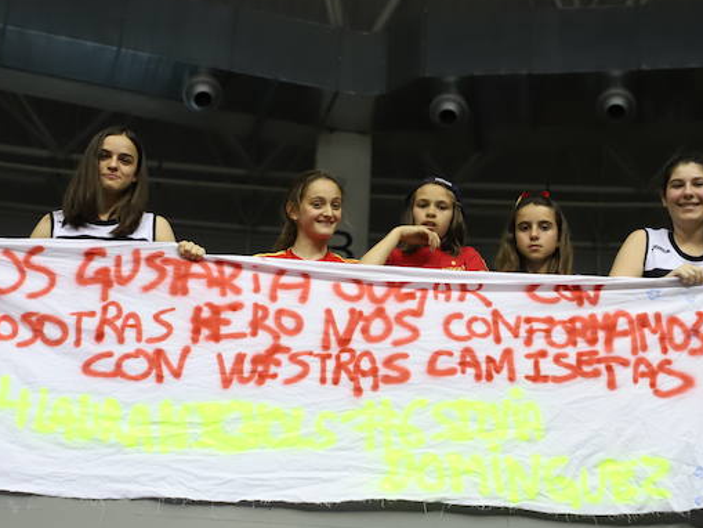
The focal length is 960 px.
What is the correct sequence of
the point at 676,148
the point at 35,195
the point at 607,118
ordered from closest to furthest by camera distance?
1. the point at 607,118
2. the point at 676,148
3. the point at 35,195

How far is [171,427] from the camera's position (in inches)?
163

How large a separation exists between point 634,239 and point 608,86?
21.3 feet

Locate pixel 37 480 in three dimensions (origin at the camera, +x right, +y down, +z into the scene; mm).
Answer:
(-1324, 913, 4123)

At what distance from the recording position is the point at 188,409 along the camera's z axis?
4.17m

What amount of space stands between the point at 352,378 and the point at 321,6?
10290mm

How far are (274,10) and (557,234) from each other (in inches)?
380

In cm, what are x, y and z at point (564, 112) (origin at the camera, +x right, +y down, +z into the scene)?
(253, -180, 1123)

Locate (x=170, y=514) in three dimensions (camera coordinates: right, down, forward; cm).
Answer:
(-77, 106, 412)

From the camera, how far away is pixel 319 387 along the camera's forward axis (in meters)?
4.18

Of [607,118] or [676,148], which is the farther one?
[676,148]

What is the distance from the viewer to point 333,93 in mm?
10811

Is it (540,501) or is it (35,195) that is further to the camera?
(35,195)

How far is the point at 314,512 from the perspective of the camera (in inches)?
161

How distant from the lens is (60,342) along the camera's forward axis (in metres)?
4.25

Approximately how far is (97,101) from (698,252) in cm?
929

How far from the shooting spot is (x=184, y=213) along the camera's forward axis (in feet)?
67.0

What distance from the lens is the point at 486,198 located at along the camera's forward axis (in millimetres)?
18571

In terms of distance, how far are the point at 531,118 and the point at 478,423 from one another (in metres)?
7.77

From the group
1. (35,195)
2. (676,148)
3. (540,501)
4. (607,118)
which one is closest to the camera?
(540,501)

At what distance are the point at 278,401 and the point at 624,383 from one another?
1.50 m

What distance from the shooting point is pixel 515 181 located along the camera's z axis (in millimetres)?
18370

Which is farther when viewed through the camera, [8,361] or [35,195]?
[35,195]
